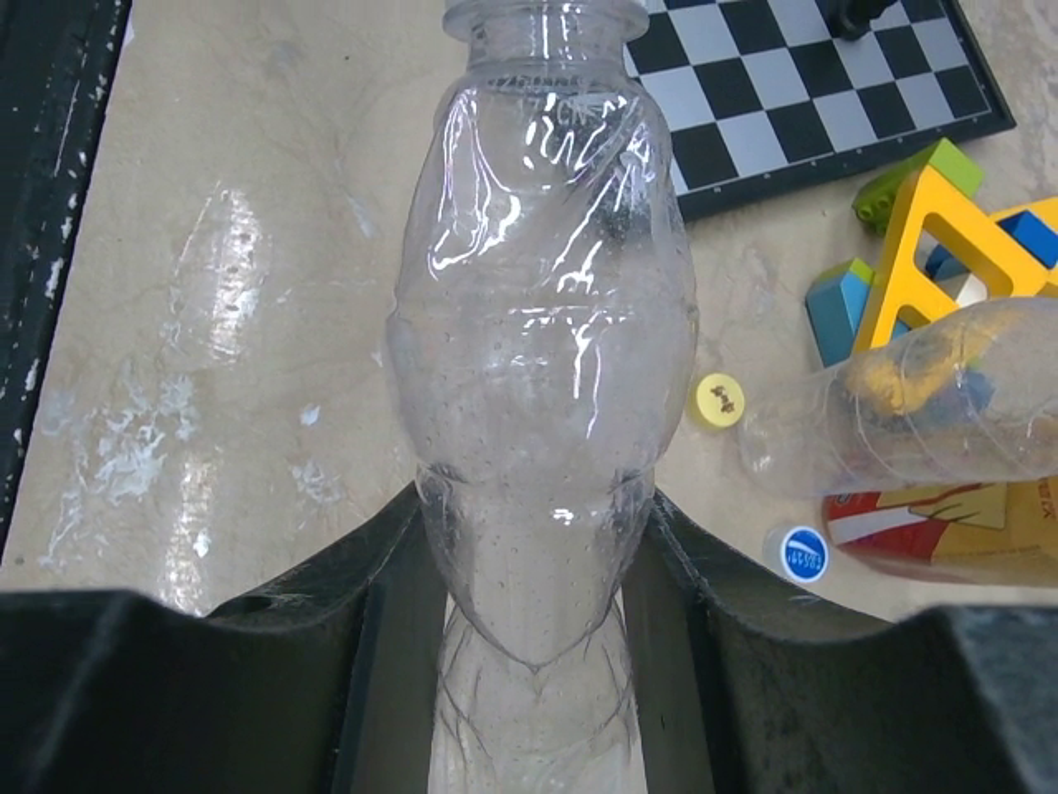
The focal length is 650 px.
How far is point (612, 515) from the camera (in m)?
0.093
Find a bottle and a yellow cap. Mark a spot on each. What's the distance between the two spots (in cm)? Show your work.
Bottle: at (953, 404), depth ≈ 21.9 cm
Yellow cap: at (718, 392), depth ≈ 34.3 cm
Difference across the image ≈ 4.7 cm
Depth difference = 34.3 - 21.9 = 12.4 cm
Straight-line distance = sqrt(difference across the image^2 + depth difference^2) = sqrt(4.7^2 + 12.4^2) = 13.3 cm
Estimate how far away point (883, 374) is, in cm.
24.8
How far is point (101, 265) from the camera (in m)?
0.283
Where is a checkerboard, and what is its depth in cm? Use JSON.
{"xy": [777, 106], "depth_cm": 37.8}
